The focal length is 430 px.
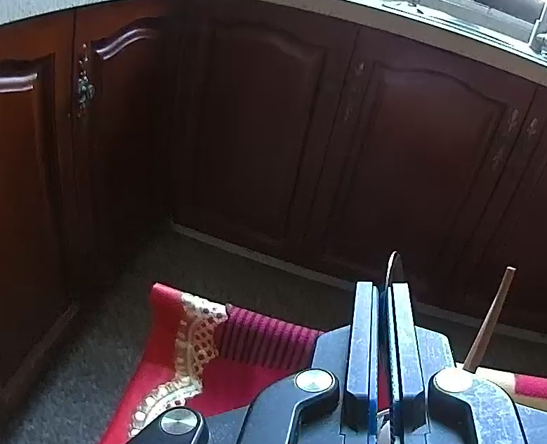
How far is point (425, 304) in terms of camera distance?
115.6 cm

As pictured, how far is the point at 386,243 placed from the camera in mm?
1093

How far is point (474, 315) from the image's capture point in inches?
44.18

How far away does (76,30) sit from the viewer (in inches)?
24.64

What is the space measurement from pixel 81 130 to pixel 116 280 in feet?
1.541

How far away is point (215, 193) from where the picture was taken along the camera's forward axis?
1.184m

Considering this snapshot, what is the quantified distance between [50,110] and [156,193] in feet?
1.734

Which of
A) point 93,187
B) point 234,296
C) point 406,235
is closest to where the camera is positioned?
point 93,187

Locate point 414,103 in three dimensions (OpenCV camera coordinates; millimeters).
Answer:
(302, -260, 884)

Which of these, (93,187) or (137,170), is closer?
(93,187)

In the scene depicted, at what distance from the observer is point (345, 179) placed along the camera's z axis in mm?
1035

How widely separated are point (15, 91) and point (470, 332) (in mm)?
1223

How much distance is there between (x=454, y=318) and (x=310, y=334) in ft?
2.974

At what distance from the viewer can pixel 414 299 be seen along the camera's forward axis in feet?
3.812

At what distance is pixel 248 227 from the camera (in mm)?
1213

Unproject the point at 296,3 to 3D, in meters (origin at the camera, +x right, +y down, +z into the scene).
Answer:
(0.032, -0.466, 0.850)

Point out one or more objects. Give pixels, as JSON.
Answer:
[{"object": "held spoon", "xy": [394, 271]}]
